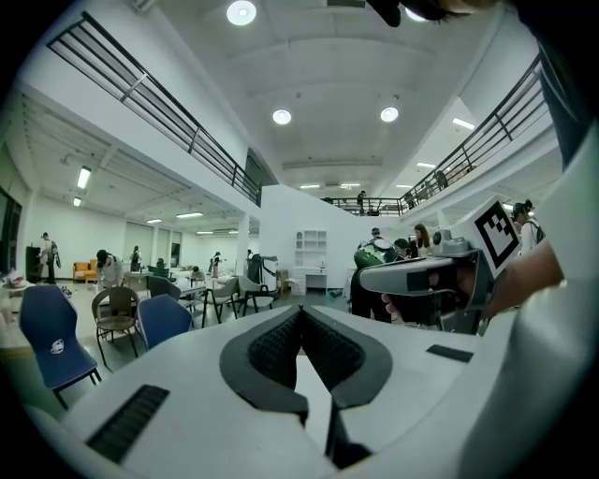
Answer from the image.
Query: Can you tell how far pixel (x=356, y=244) is from the camera? Roughly is fine. Spell it out.
Result: Four hundred seventy-six centimetres.
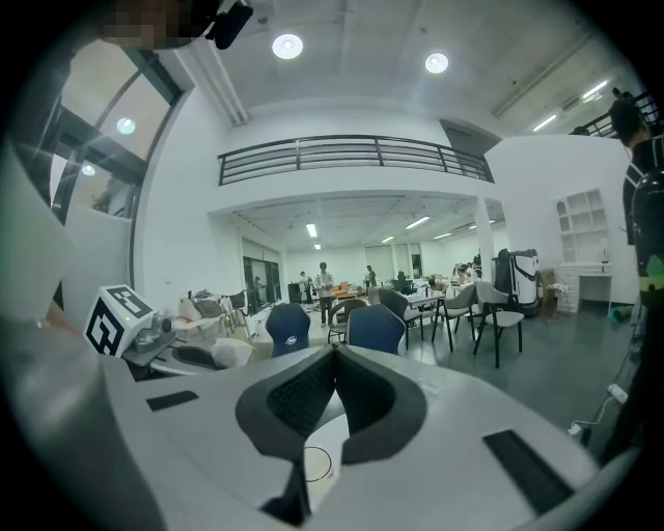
Query: Can you tell how far pixel (x=378, y=318) is from the camera? Roughly is fine. Spell it out.
Result: One hundred seventeen centimetres.
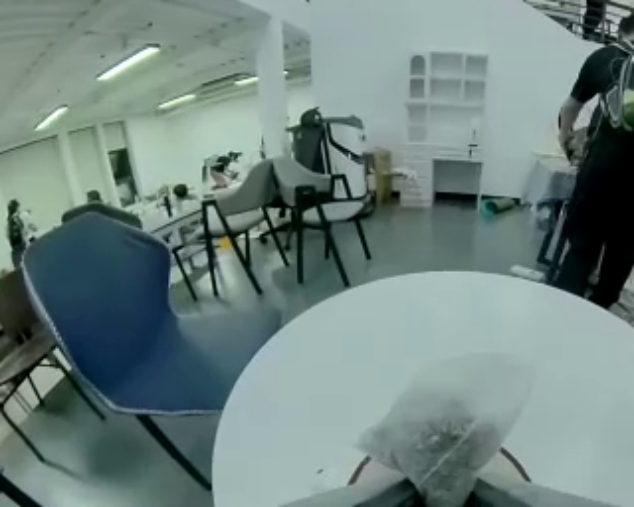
Query: Can you tell how far pixel (x=375, y=216) is from the camera? Roughly is fine. Spell it out.
Result: Three hundred eighty-four centimetres.
